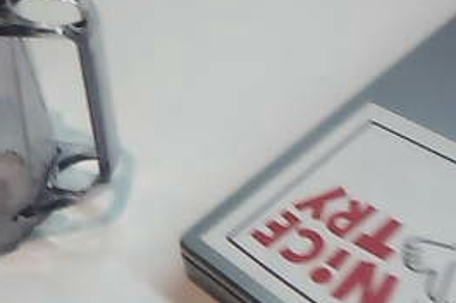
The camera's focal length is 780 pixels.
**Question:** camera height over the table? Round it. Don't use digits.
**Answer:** twenty-two centimetres

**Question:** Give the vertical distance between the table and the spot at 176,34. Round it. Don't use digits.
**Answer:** zero centimetres

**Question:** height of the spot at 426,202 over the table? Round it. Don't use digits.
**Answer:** two centimetres

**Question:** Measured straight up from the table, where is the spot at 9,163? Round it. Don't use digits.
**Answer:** four centimetres

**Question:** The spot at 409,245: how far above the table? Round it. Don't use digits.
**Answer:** two centimetres

